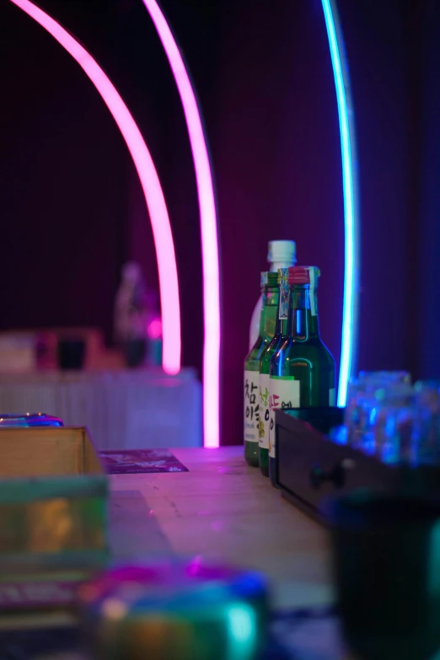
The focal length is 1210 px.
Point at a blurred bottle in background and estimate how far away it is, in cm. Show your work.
Pixel: (275, 262)
Endpoints: (249, 349), (287, 240)
Size in pixels = sqrt((287 - 249)^2 + (349 - 240)^2) = 115 px
Physical size: about 12.0 cm
Depth = focal length * physical size / size in pixels = 1210 * 12.0 / 115 = 126.3 cm
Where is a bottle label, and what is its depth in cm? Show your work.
Pixel: (281, 401)
Endpoints: (269, 455), (287, 376)
Size in pixels = sqrt((287 - 269)^2 + (455 - 376)^2) = 81 px
Physical size: about 7.8 cm
Depth = focal length * physical size / size in pixels = 1210 * 7.8 / 81 = 116.5 cm
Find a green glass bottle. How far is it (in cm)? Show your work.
Pixel: (301, 356)
Endpoints: (274, 484), (309, 266)
Size in pixels = sqrt((309 - 274)^2 + (484 - 266)^2) = 221 px
Physical size: about 21.3 cm
Depth = focal length * physical size / size in pixels = 1210 * 21.3 / 221 = 116.6 cm
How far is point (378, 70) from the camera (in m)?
1.44
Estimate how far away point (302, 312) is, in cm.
117.2
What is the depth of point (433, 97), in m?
1.35
